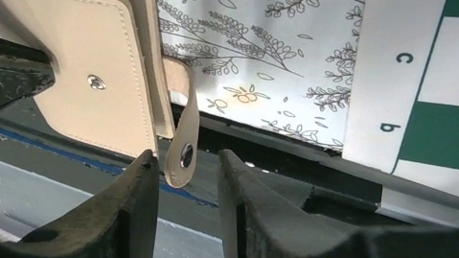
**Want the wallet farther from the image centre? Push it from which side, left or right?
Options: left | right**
right

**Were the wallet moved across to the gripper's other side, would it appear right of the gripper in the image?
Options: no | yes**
yes

